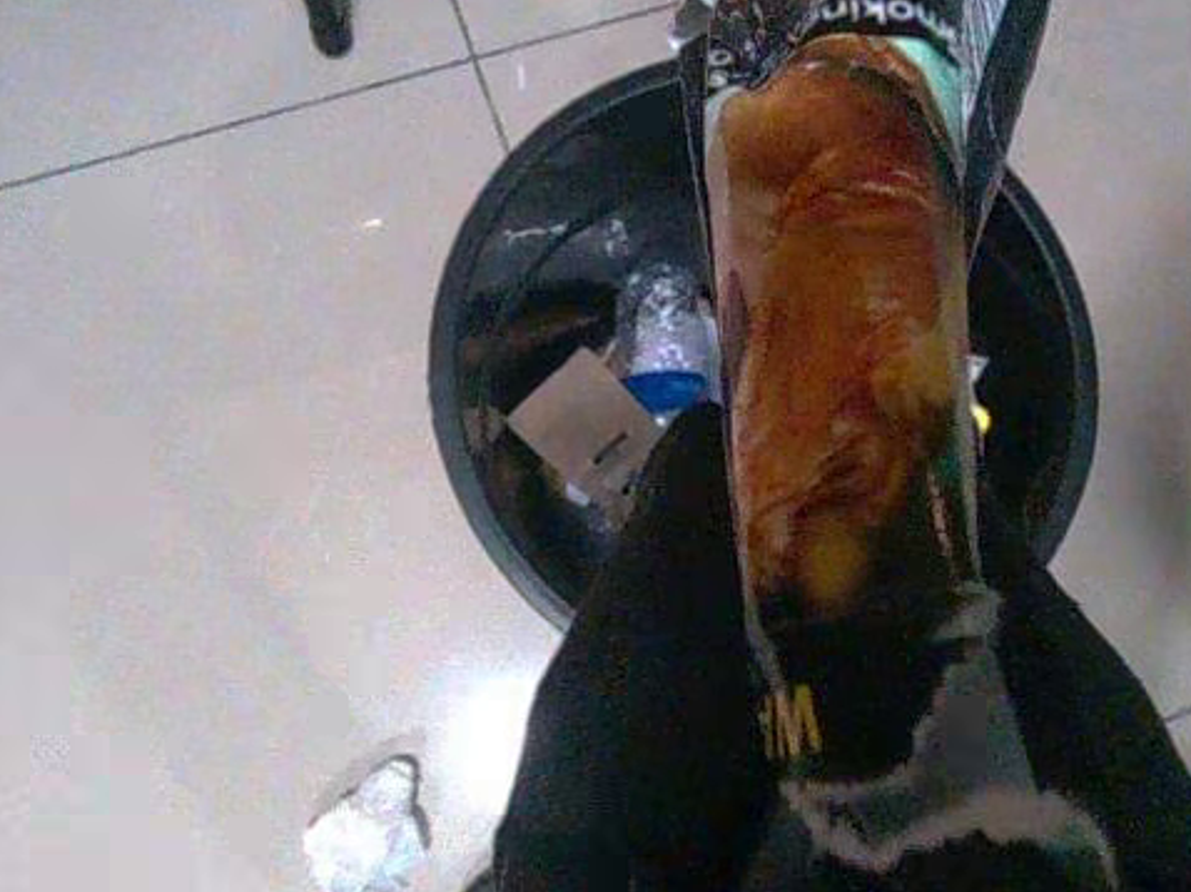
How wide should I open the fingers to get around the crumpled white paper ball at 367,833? ~0.064 metres.
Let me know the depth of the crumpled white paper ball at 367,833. ~0.534 metres.
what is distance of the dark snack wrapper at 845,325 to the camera ~0.060 metres.
